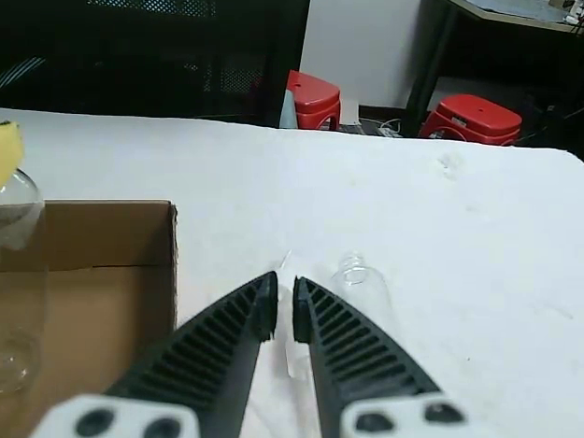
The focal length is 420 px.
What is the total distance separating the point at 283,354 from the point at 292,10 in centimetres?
41.1

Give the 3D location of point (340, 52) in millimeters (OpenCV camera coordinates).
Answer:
(237, -810, 2049)

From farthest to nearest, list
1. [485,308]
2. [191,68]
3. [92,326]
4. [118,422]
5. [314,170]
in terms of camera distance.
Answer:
[191,68], [314,170], [485,308], [92,326], [118,422]

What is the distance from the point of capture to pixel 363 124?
220.3 cm

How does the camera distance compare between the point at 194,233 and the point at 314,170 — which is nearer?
the point at 194,233

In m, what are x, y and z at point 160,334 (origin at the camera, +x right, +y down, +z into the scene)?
(-0.074, 0.065, 0.239)

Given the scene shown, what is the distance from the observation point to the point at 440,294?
11.93 inches

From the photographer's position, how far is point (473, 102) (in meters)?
1.594

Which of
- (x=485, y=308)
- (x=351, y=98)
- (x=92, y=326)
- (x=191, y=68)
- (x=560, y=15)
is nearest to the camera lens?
(x=92, y=326)

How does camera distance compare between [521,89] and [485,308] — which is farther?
[521,89]

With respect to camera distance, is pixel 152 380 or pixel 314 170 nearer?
pixel 152 380

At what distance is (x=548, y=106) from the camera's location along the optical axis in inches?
81.03

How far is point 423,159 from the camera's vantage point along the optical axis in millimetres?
462

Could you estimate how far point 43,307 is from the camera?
0.795 ft

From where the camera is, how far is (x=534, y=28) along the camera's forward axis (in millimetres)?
1894

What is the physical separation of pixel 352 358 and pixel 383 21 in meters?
2.161

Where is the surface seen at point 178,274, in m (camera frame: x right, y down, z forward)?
(-0.076, 0.037, 0.282)

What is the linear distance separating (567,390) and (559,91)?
221.1 cm

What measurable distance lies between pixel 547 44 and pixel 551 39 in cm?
2.6

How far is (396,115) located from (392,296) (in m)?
2.156

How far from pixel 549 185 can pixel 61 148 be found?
49.4 cm

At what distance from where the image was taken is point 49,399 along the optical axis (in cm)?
20.4

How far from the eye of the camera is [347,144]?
1.511 feet
